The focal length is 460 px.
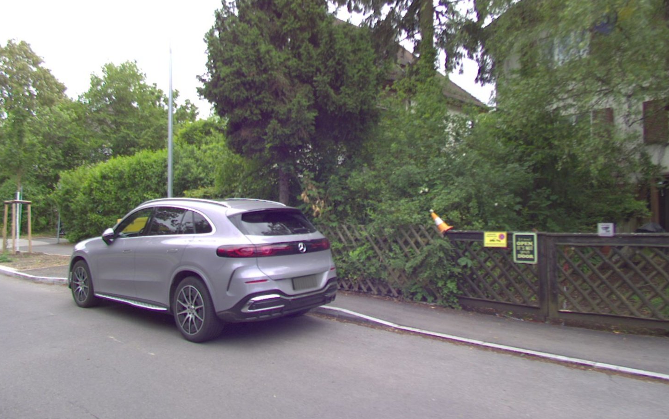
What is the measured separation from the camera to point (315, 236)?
551cm

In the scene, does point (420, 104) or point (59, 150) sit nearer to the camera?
point (420, 104)

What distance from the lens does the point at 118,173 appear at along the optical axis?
18.0 metres

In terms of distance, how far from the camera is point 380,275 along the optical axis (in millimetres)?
7485

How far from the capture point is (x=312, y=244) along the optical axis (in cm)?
549

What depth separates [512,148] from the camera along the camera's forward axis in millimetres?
9447

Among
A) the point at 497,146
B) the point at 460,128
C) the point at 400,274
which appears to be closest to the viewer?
the point at 400,274

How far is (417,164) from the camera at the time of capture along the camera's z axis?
26.3 feet

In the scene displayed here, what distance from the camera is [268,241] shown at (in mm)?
4960

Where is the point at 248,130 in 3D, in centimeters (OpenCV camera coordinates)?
(-161, -143, 851)

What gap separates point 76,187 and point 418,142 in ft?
58.0

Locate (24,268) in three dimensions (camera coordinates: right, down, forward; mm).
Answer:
(-8261, 1524, 11690)

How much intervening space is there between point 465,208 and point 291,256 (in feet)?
11.9

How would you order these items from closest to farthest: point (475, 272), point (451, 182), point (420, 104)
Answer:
point (475, 272) → point (451, 182) → point (420, 104)

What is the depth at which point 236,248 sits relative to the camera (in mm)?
4867

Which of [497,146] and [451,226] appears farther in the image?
[497,146]

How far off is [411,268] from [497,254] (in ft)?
5.70

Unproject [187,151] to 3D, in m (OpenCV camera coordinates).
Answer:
(-5.43, -2.07, 16.68)

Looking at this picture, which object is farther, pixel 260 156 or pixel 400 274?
pixel 260 156

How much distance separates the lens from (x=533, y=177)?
823cm

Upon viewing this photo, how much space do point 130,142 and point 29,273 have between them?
73.1 ft

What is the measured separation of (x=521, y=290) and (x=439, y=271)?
118cm

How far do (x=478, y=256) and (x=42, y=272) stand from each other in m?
10.2
